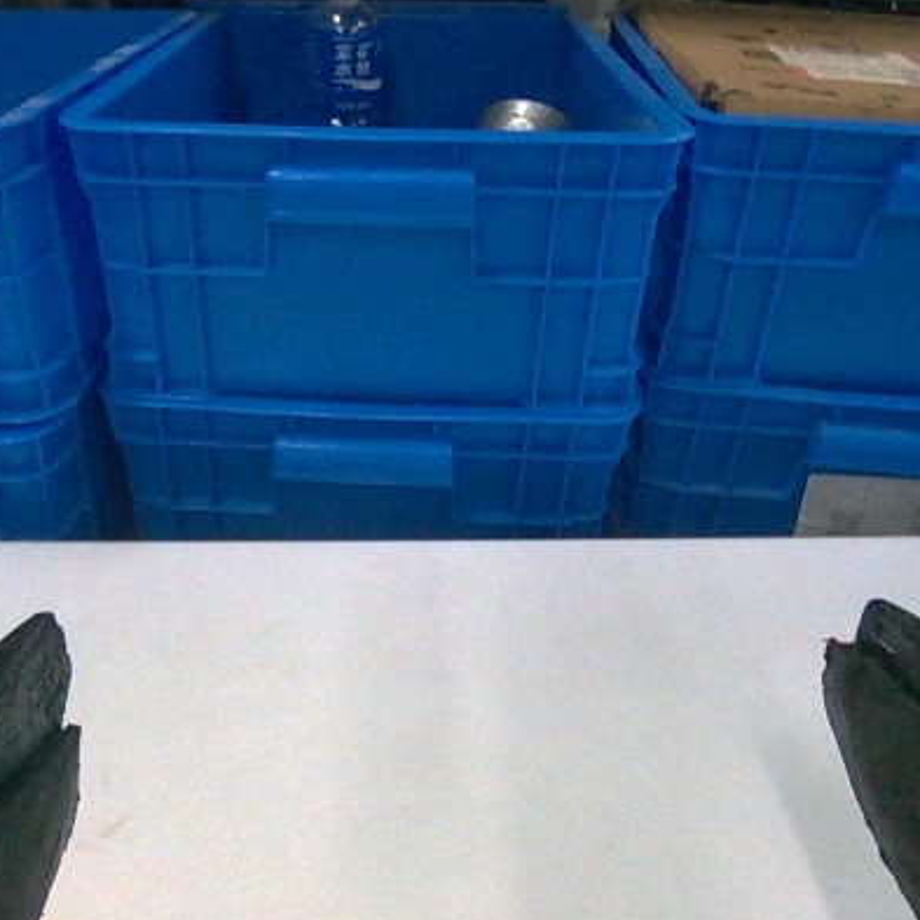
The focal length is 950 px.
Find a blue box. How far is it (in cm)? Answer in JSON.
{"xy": [429, 258], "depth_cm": 48.6}
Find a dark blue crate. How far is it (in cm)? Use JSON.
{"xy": [864, 258], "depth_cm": 51.4}
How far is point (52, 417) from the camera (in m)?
0.510
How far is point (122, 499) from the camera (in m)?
0.610
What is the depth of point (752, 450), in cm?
58.0
